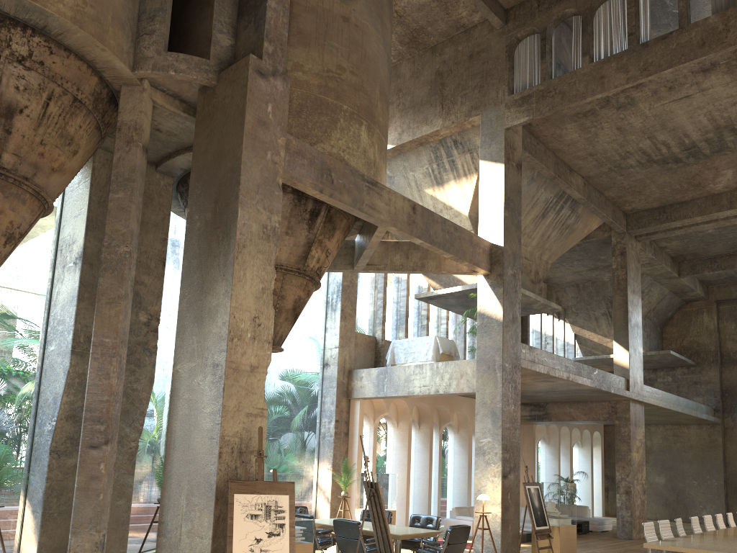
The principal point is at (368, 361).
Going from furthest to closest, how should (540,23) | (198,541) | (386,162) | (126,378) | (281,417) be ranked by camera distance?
(281,417) → (540,23) → (386,162) → (126,378) → (198,541)

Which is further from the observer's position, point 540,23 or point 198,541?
point 540,23

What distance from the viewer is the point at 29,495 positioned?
9.38m

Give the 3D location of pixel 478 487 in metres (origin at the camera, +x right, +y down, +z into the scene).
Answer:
(2.16, 2.45, 12.39)

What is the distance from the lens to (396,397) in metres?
15.0

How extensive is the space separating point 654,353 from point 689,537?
14.0 metres

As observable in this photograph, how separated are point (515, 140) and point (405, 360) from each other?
18.2 feet

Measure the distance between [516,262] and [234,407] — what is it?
8120 millimetres

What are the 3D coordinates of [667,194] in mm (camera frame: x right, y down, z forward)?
(8157, -4581, 17252)

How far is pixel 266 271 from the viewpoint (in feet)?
24.3

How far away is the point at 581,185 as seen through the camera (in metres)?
16.4

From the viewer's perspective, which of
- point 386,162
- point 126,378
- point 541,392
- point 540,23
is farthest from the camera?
point 541,392

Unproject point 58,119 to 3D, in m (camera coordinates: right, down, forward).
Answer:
(-3.70, -2.89, 7.56)

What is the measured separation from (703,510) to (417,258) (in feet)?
60.0

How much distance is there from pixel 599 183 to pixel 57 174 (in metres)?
13.6

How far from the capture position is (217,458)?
6728mm

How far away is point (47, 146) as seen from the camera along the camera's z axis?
299 inches

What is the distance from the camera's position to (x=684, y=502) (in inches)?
981

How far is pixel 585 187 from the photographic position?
16617 millimetres

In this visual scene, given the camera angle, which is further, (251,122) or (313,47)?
(313,47)

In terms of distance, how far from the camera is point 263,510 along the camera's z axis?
651 centimetres

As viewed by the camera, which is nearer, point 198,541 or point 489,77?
point 198,541

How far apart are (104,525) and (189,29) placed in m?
7.78
